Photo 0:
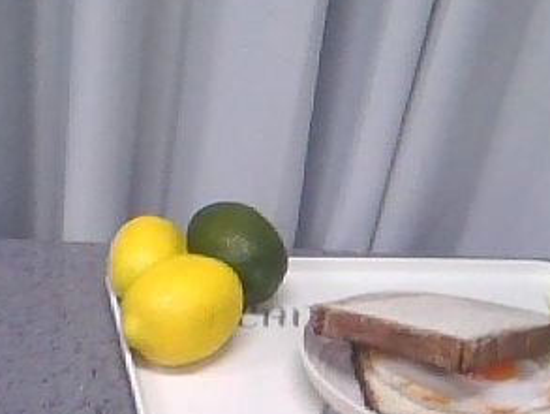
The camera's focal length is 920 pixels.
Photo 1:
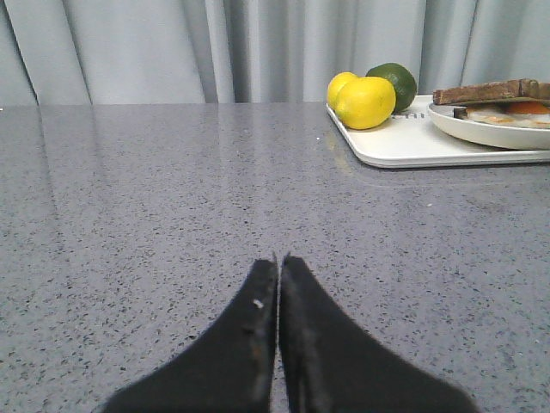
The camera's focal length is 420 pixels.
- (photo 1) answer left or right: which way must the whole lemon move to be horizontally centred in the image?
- left
